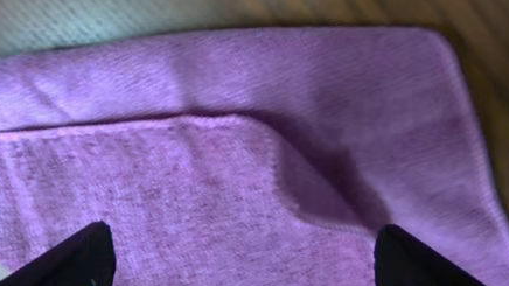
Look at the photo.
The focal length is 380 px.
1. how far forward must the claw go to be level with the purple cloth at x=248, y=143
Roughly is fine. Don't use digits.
seven centimetres
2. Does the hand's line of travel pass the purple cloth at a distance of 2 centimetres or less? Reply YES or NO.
YES
